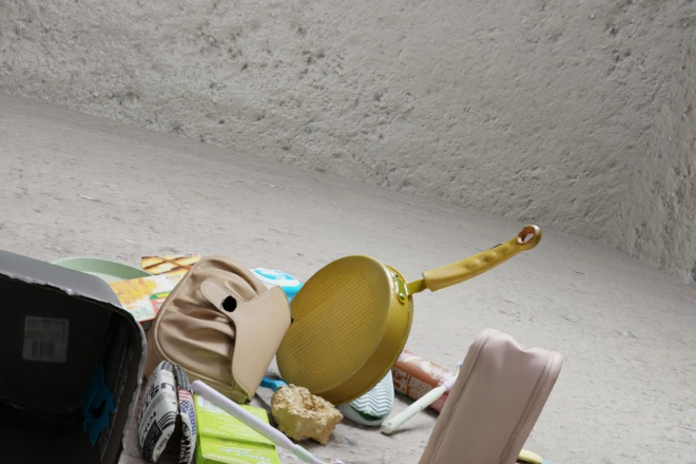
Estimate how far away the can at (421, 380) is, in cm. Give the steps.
Opposite edges: (391, 373), (446, 396)
True size across the view ~ 8.2 cm
Apparent size = sqrt((446 - 391)**2 + (396 - 373)**2) = 60 px
Focal length ~ 970 px
Depth = focal length * true size / apparent size = 970 * 8.2 / 60 = 132.6 cm
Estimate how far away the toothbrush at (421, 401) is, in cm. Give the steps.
Opposite edges: (380, 431), (459, 373)
True size across the view ~ 12.6 cm
Apparent size = sqrt((459 - 380)**2 + (431 - 373)**2) = 98 px
Depth = focal length * true size / apparent size = 970 * 12.6 / 98 = 124.7 cm
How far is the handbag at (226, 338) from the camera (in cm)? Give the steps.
Opposite edges: (248, 268), (191, 380)
True size across the view ~ 14.8 cm
Apparent size = sqrt((248 - 191)**2 + (380 - 268)**2) = 126 px
Depth = focal length * true size / apparent size = 970 * 14.8 / 126 = 113.9 cm
